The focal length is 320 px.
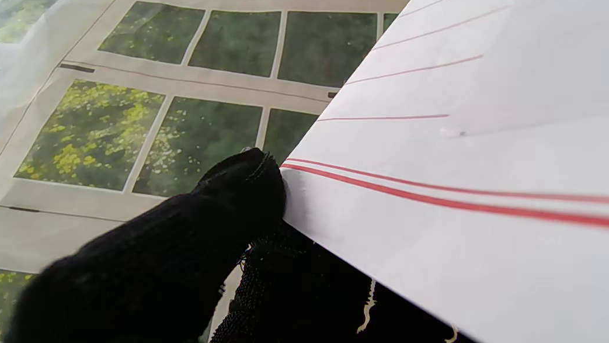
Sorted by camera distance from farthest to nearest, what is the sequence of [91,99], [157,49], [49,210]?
[157,49], [91,99], [49,210]

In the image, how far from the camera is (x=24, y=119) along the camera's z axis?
48.4 cm

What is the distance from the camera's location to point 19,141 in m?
0.470

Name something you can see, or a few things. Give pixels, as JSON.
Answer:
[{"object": "document", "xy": [492, 196]}]

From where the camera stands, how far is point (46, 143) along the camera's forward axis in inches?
18.55

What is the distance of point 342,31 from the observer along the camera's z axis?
0.663 meters

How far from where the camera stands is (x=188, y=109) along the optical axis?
1.770 ft

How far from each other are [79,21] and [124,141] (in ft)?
0.915

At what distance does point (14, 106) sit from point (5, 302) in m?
0.295

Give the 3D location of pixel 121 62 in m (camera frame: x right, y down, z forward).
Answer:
(-0.313, -0.186, 0.560)

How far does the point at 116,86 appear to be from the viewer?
1.750ft

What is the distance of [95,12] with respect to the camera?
0.616m

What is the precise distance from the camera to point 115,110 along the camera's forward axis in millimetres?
513

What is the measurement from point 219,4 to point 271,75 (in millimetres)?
205

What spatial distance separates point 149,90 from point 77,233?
0.252 metres

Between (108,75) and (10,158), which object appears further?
(108,75)

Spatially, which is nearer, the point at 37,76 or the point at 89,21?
the point at 37,76

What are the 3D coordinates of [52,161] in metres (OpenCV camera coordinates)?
(-0.368, -0.014, 0.463)
